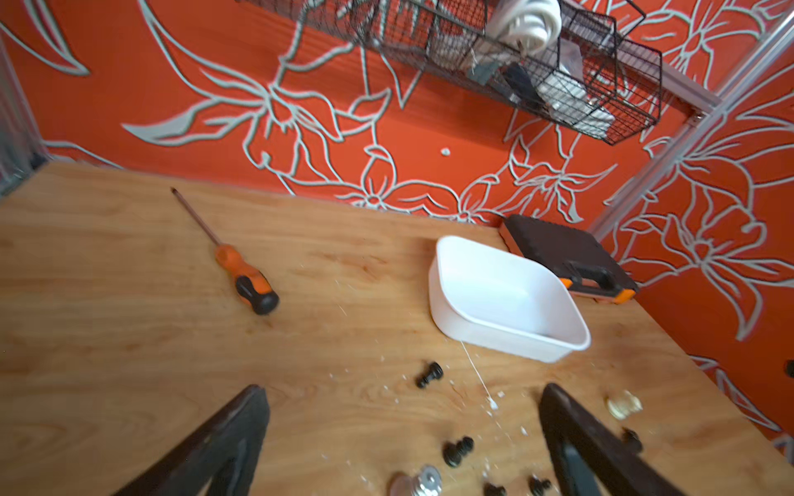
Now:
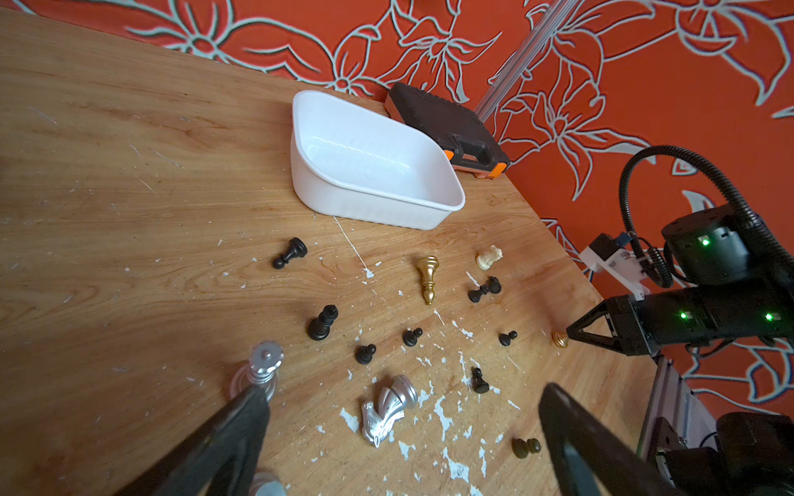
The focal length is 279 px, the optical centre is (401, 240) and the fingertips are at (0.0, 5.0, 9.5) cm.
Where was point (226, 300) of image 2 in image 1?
[385, 411]
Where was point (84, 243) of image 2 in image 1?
[311, 352]
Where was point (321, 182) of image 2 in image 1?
[457, 316]
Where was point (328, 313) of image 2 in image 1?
[465, 444]
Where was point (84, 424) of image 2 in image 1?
out of view
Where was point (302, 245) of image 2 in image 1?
[440, 369]
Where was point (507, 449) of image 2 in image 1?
out of view
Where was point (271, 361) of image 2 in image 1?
[433, 485]
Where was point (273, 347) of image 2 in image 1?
[434, 472]
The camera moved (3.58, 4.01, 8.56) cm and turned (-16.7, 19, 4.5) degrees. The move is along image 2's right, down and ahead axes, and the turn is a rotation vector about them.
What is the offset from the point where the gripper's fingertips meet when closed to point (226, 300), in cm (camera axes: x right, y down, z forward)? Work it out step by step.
Same point in image 1: (385, 411)
Lens distortion: small
Without the rotation = (385, 411) rotated by (16.7, -19, -4.5) degrees = (305, 325)
Parallax in x = 305 - 226 = 79 px
Pixels from centre = 305 - 401 = -96 px
Depth = (focal length * move right - pixels from centre * move ahead) / parallax = (279 * 3.58 - (-96) * 8.56) / 79 = (998.82 - (-821.76)) / 79 = 1820.58 / 79 = 23.0 cm
Right of the camera ~ -14.5 cm
Down from the camera ~ 4.7 cm
From the fingertips = (right, down, depth) - fingertips = (-14.5, 4.7, 23.0) - (0.0, 5.0, 9.5) = (-14.5, -0.3, 13.5) cm
Between the fingers? no
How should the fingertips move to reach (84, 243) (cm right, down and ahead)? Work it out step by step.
Same point in image 1: (311, 352)
Lens distortion: small
Without the rotation = (311, 352) rotated by (16.7, -19, -4.5) degrees = (212, 287)
Parallax in x = 212 - 84 = 128 px
Pixels from centre = 212 - 401 = -189 px
Depth = (focal length * move right - pixels from centre * move ahead) / parallax = (279 * 3.58 - (-189) * 8.56) / 128 = (998.82 - (-1617.84)) / 128 = 2616.66 / 128 = 20.4 cm
Right of the camera = (x - centre x) * depth / focal length = (84 - 401) * 20.4 / 279 = -23.2 cm
Down from the camera = (y - centre y) * depth / focal length = (243 - 240) * 20.4 / 279 = 0.2 cm
From the fingertips = (right, down, depth) - fingertips = (-23.2, 0.2, 20.4) - (0.0, 5.0, 9.5) = (-23.2, -4.8, 10.9) cm
Between the fingers? no
